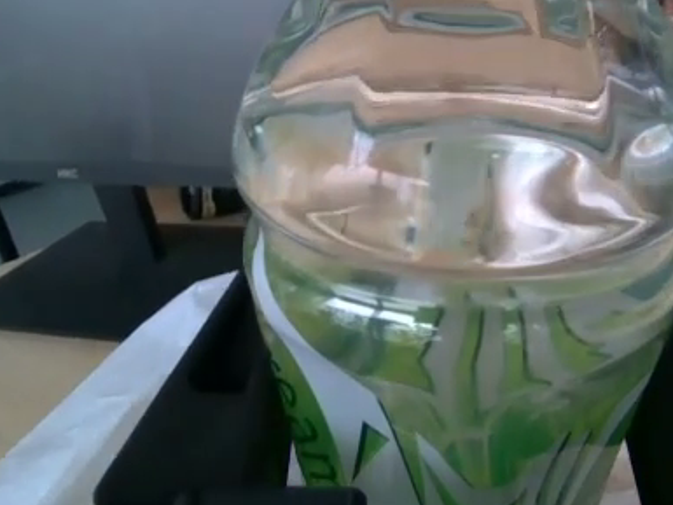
How far off is the point at (37, 18) from whoever took this picture, in meters? Reply in plain English. Roughly 0.470 m from the viewpoint.
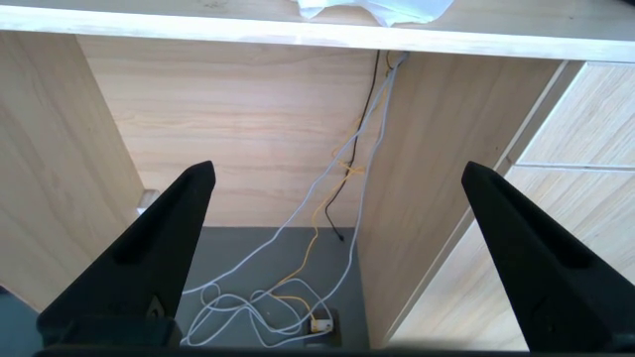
How far off is the point at (221, 102) from whoever took this picture, in meters? Reply in plain English. Roughly 0.900 m from the viewpoint.
